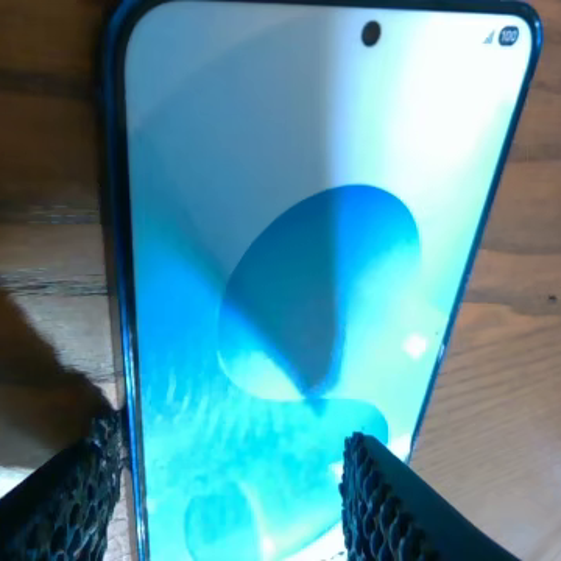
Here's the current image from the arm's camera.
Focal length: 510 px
<question>Does the TCP fall short of the phone after 0.7 inches along its heading?</question>
<answer>No</answer>
<question>To aim at the phone, must I shift up or down in what my camera sees?</question>
<answer>Up</answer>
<question>How far must I translate sideways so my jaws align with the phone? (in inches)</question>
<answer>Right: 0.5 inches</answer>
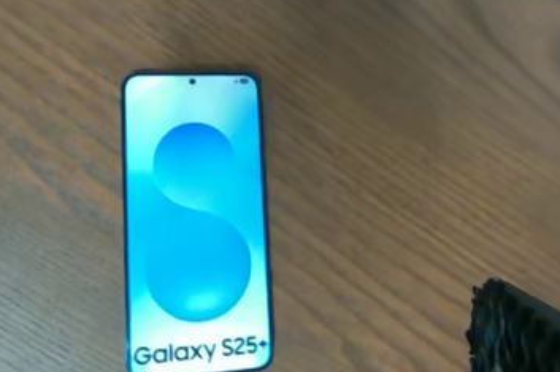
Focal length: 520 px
<question>Does the TCP fall short of the phone after 10 inches along its heading?</question>
<answer>No</answer>
<question>How far must I translate sideways so my jaws align with the phone? (in inches)</question>
<answer>Left: 0.7 inches</answer>
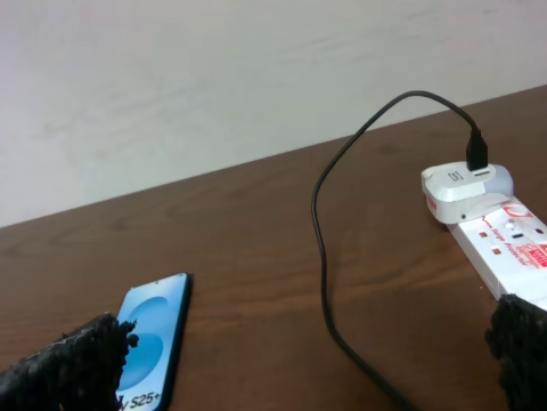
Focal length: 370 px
<question>Does the TCP fall short of the phone after 20 inches along its heading?</question>
<answer>No</answer>
<question>How far must I translate sideways so my jaws align with the phone? (in inches)</question>
<answer>Left: 5.7 inches</answer>
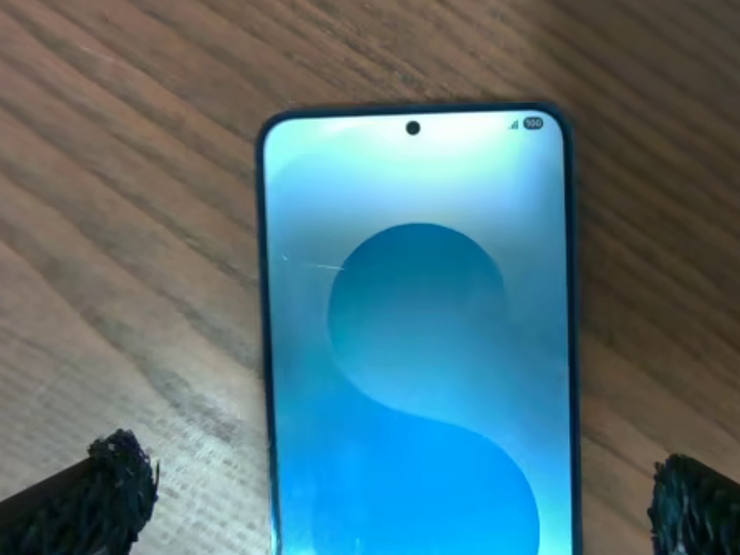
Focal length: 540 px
<question>Does the TCP fall short of the phone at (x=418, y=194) after 0.8 inches along its heading?</question>
<answer>Yes</answer>
<question>How far must I translate sideways so my jaws align with the phone? (in inches)</question>
<answer>Right: 0.2 inches</answer>
